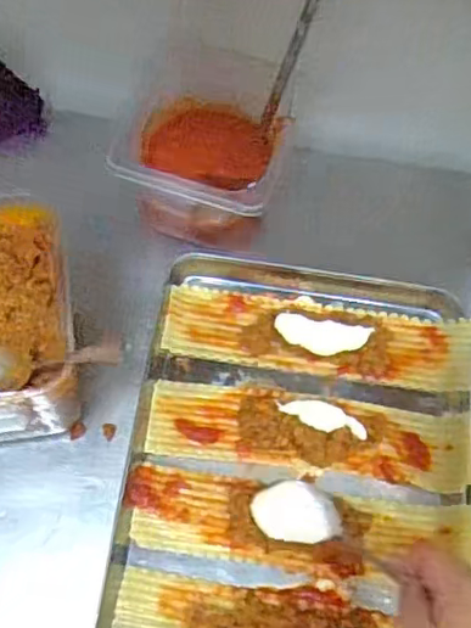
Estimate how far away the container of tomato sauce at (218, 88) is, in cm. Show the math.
Opposite edges: (237, 50), (164, 235)
Real size ≈ 20.0 cm
Apparent size = √((237 − 164)² + (235 − 50)²) = 199 px
Focal length ≈ 700 px
Distance = focal length × real size / apparent size = 700 × 20.0 / 199 = 70.4 cm
